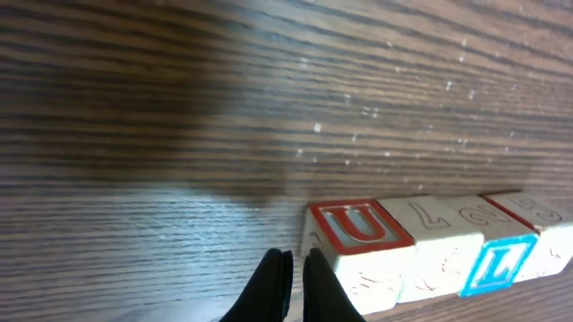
Q: What distance separates the surface at <408, 268> from the camera? [inches]
A: 4
Q: Compare the surface at <278, 35> with the surface at <479, 66>: which one is closer to the camera?
A: surface at <278, 35>
Q: How much is the distance from the surface at <479, 66> to the surface at <47, 179>? [inches]
A: 6
Q: What distance separates the surface at <91, 86> from the camera? [inches]
A: 3
Q: How far from the camera would you say the surface at <49, 62> is? [inches]
A: 3
Q: The surface at <68, 207> closer than 2 in to the lens?
A: No.
